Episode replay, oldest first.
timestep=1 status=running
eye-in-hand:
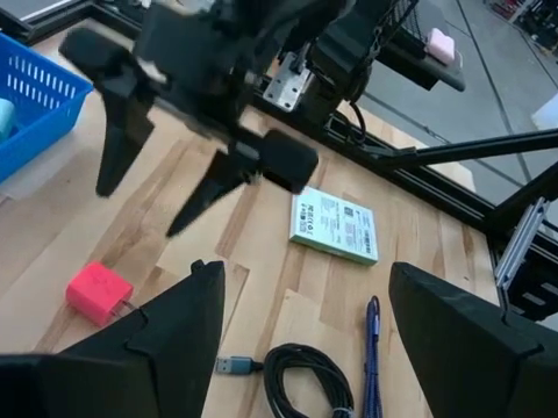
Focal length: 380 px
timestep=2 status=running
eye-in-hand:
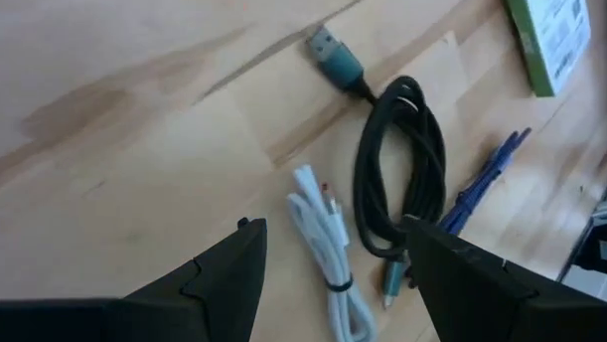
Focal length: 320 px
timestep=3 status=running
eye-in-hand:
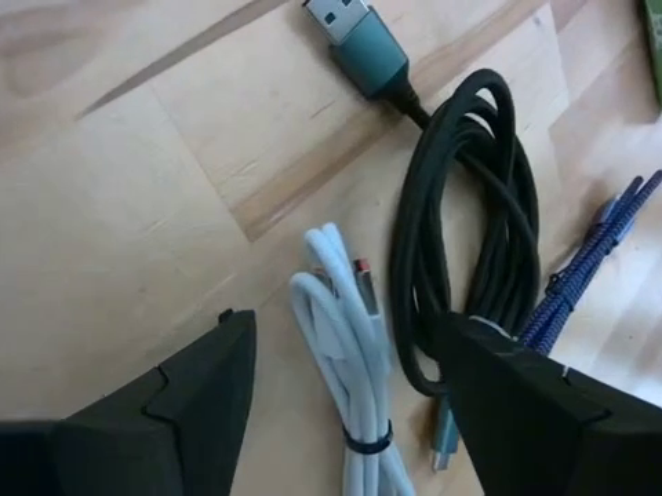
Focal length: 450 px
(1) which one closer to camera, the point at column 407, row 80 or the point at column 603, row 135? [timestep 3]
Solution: point at column 407, row 80
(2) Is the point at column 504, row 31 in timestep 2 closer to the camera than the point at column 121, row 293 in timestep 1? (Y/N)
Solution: Y
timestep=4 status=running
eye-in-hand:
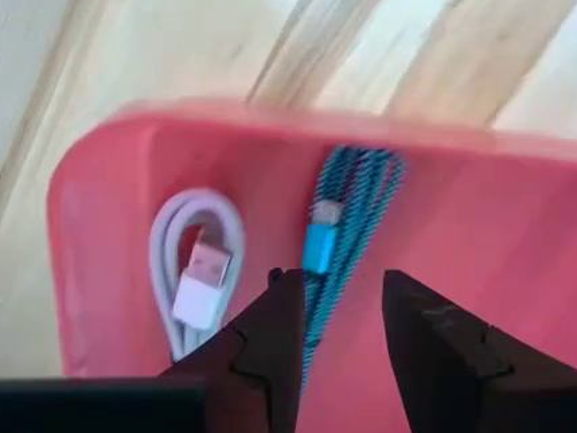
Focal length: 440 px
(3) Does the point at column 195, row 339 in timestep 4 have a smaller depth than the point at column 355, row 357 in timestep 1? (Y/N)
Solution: Y
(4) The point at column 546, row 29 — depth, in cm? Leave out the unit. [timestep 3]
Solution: 17.7
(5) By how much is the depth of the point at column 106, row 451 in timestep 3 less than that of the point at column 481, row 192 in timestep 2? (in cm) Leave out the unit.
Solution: 18.7
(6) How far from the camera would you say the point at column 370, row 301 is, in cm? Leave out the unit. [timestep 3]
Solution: 11.7
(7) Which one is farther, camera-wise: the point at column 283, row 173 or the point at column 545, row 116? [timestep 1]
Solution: point at column 545, row 116
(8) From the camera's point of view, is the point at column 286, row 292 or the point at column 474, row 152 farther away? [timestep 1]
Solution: point at column 474, row 152
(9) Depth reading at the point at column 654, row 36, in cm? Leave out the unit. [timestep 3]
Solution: 22.3
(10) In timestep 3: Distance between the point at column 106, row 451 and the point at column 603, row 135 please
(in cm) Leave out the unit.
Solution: 24.2
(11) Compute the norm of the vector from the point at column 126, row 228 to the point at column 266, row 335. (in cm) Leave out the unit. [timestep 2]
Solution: 8.3
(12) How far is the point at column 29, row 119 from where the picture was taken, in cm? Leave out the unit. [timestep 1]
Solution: 39.8
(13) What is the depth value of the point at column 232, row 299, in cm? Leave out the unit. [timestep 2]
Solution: 7.2
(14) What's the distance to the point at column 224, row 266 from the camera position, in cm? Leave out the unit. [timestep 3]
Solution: 10.6
